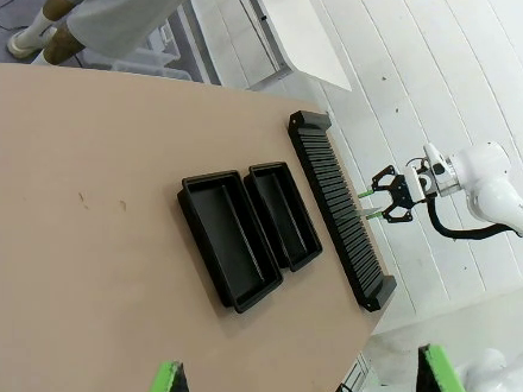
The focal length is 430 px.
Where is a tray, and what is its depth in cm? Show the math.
Pixel: (214, 201)
Edges: (204, 176), (257, 301)
Size in the image = sqrt((257 - 204)^2 + (301 - 176)^2) = 136 px
Actual size: about 18.9 cm
Depth = focal length * actual size / size in the image = 430 * 18.9 / 136 = 59.8 cm
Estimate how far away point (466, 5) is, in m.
1.844
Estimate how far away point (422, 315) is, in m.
2.143
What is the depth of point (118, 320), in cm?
40.6
